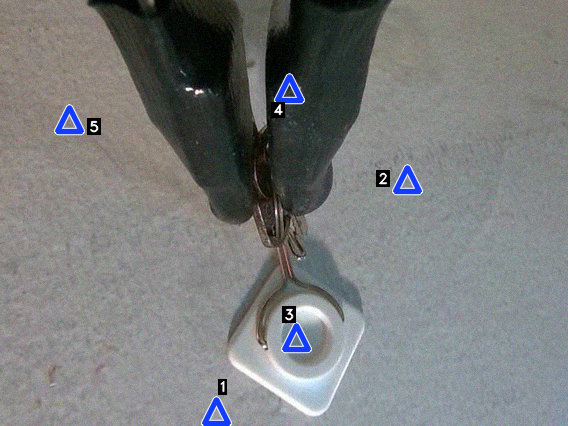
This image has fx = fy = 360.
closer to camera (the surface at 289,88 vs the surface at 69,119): surface at 289,88
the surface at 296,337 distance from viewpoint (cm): 12.3
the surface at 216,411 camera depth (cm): 11.4
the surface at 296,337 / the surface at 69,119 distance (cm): 11.2
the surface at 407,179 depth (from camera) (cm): 16.7
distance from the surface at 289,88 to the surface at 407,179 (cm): 12.4
